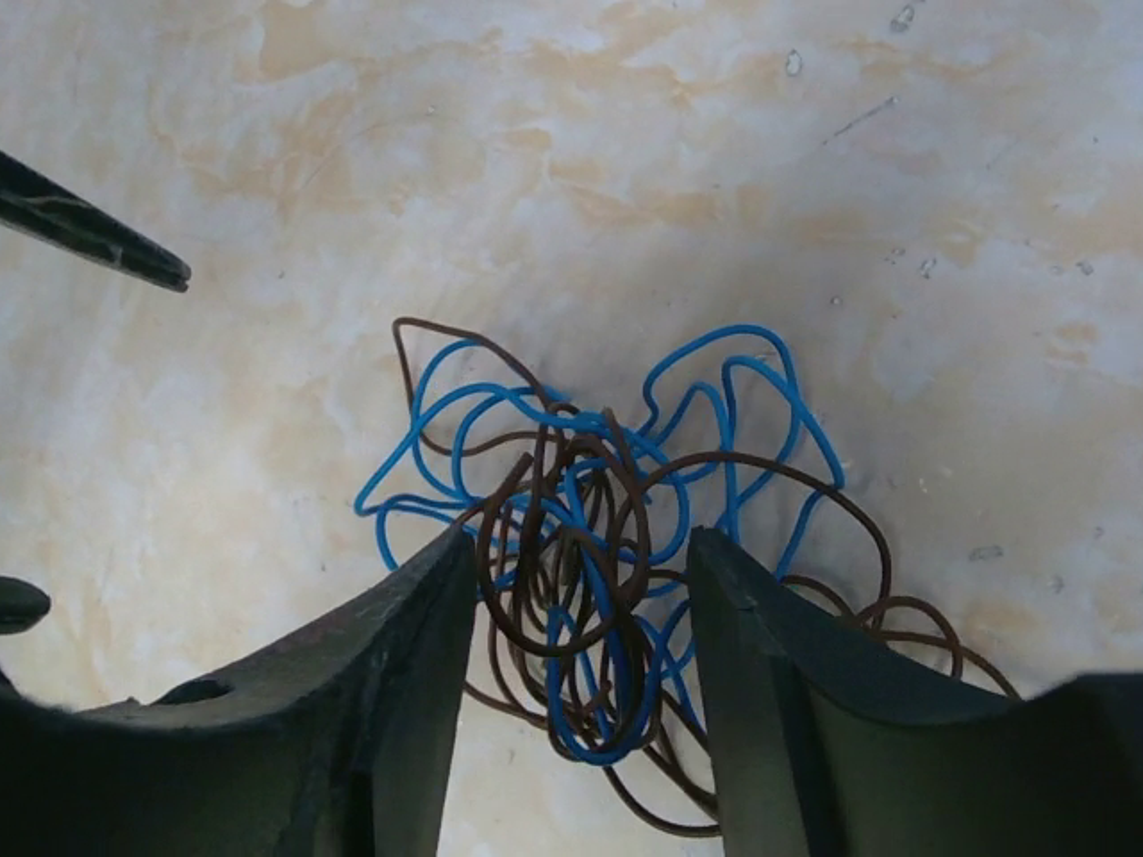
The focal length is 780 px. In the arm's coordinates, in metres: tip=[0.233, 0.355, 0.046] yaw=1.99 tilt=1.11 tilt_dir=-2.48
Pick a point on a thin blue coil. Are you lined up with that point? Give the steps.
Thin blue coil: pixel (481, 397)
Where the gripper would land if lowered straight down: (625, 544)
Error right in the image ≈ -0.045 m
Error up in the image ≈ 0.039 m
Image right, in the arm's axes = (cos(yaw), sin(yaw)) = (cos(1.99), sin(1.99)) = (-0.407, 0.913)
Image up, in the arm's axes = (-sin(yaw), cos(yaw)) = (-0.913, -0.407)
Move = error right · image right + error up · image up = -0.045 · (-0.407, 0.913) + 0.039 · (-0.913, -0.407) = (-0.017, -0.057) m
Goal = tip + move = (0.233, 0.355) + (-0.017, -0.057) = (0.216, 0.298) m
Distance to move = √((-0.017)² + (-0.057)²) = 0.059 m
Lined up (within 0.02 m)? 0.059 ≥ 0.02, so no
